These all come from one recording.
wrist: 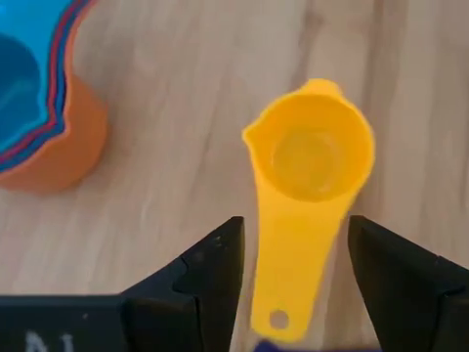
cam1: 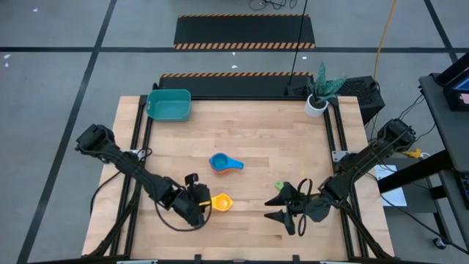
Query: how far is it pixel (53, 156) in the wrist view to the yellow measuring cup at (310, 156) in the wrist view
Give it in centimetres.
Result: 14.5
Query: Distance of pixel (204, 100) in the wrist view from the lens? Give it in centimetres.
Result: 21.9
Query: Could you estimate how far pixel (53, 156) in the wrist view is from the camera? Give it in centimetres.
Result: 17.5
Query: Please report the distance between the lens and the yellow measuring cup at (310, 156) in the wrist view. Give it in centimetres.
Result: 19.7
